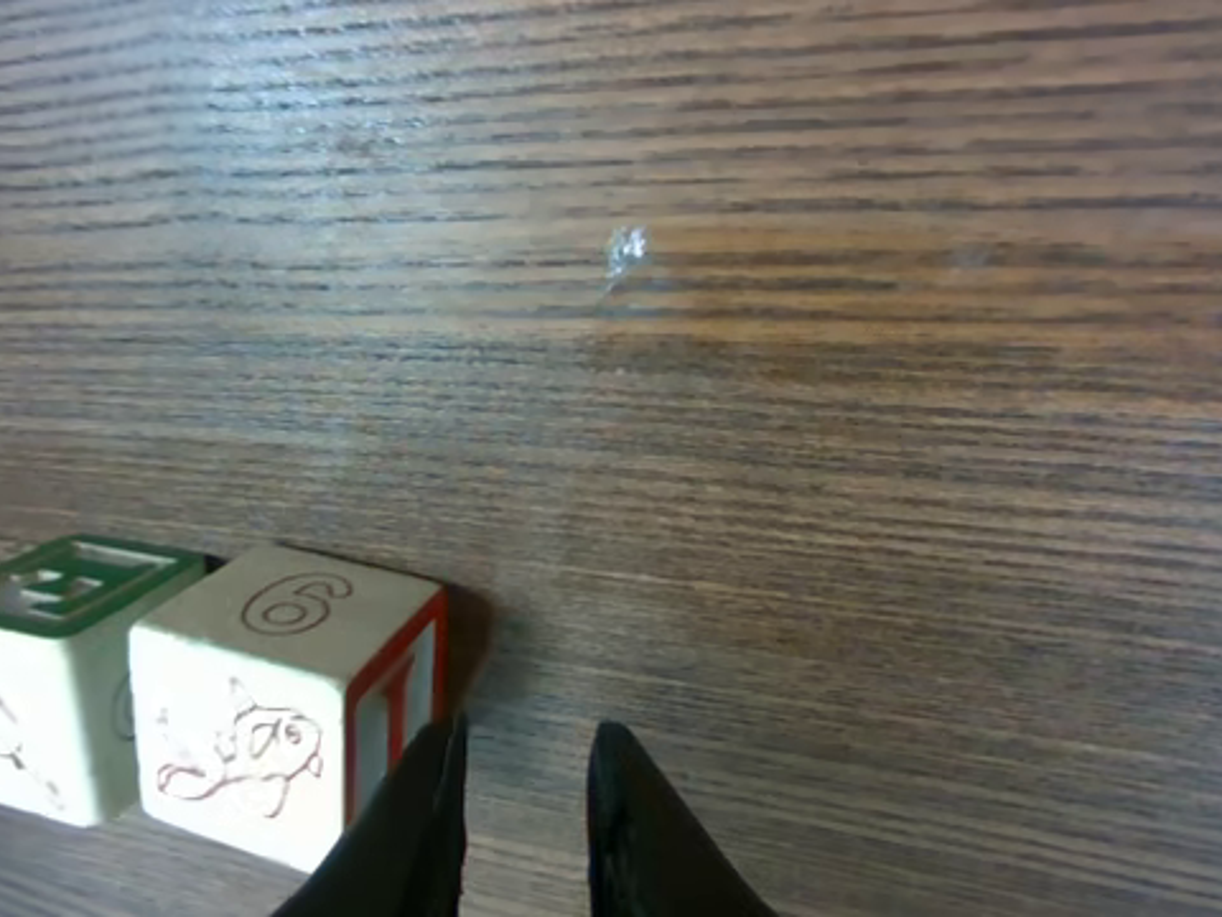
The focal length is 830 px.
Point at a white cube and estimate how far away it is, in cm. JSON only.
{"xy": [288, 658], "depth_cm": 9.8}
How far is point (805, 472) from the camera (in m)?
0.099
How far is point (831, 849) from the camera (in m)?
0.112
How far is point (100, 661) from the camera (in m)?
0.112
